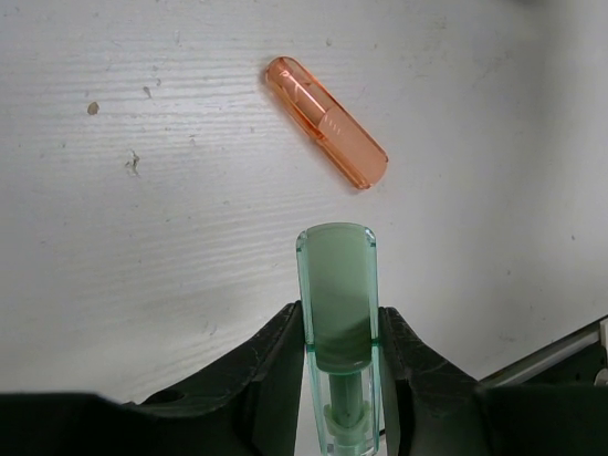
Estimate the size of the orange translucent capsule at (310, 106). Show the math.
Actual size ≈ 8.4 cm
Edge pixels: (270, 63), (378, 178)
Size in the image = √((378 - 270)² + (178 - 63)²) = 158 px
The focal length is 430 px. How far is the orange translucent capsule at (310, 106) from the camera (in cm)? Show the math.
Distance from the camera = focal length · actual size / size in the image = 430 · 8.4 / 158 = 22.9 cm
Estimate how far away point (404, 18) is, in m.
0.273
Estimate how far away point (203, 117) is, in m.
0.213
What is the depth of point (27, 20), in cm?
17.5
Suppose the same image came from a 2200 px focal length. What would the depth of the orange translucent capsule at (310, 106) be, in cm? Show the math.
Distance from the camera = focal length · actual size / size in the image = 2200 · 8.4 / 158 = 117.0 cm
